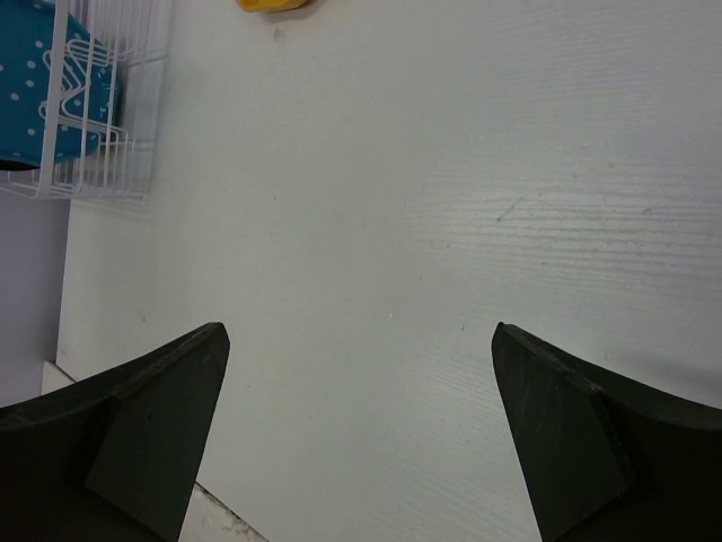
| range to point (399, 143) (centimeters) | 30.6 |
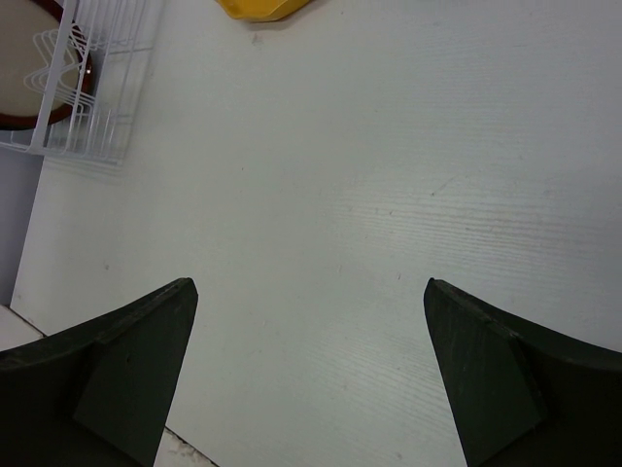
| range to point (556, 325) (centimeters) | 23.6 |
